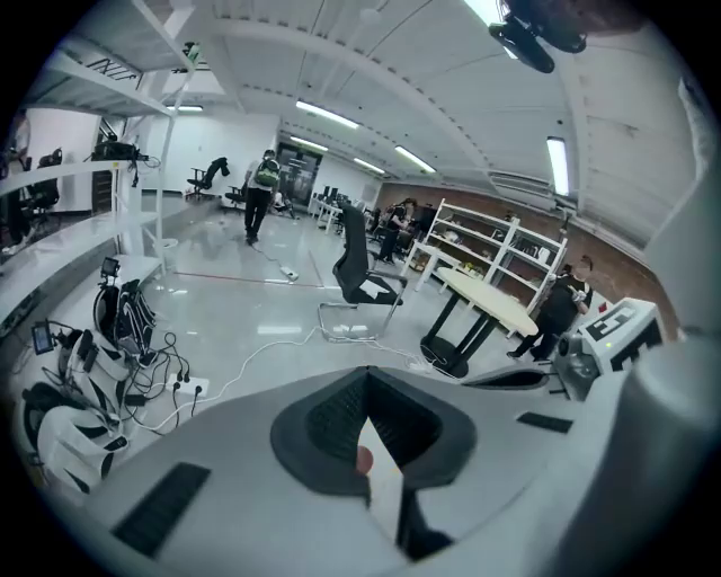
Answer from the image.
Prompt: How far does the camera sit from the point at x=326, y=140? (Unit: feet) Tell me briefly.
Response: Depth: 14.8 ft.

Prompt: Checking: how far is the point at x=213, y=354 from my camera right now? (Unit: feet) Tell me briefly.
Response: It's roughly 2.6 ft from the lens.

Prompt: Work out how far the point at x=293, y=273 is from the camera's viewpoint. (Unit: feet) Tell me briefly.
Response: Maybe 6.5 ft.

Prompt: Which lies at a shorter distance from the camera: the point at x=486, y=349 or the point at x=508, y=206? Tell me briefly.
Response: The point at x=486, y=349, I think.

